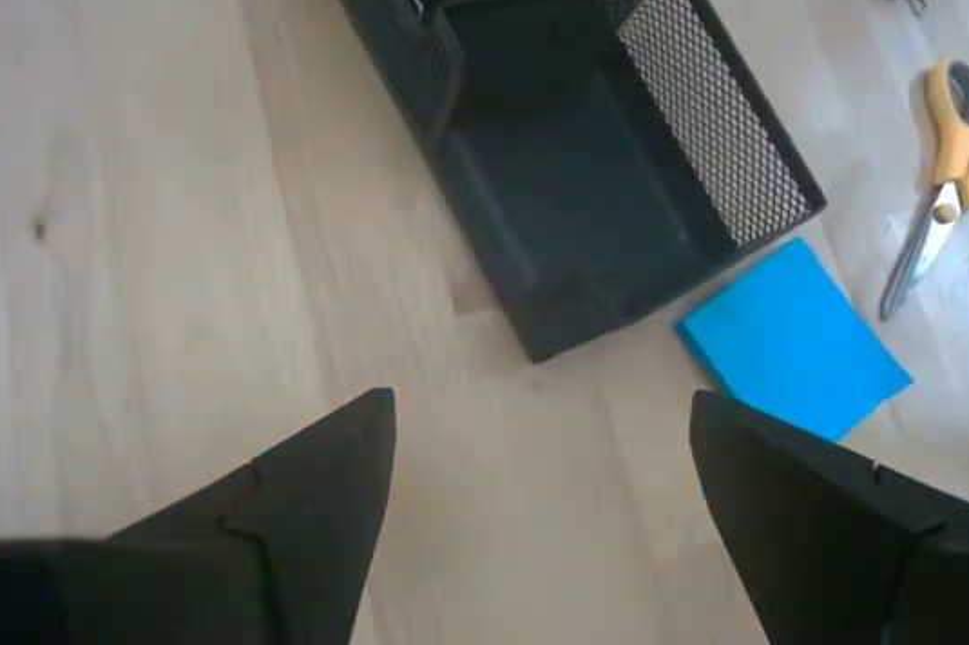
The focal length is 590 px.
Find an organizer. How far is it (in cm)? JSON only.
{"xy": [578, 156], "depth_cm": 23.4}
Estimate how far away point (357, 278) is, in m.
0.192
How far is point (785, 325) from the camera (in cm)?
23.7
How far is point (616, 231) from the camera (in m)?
0.231
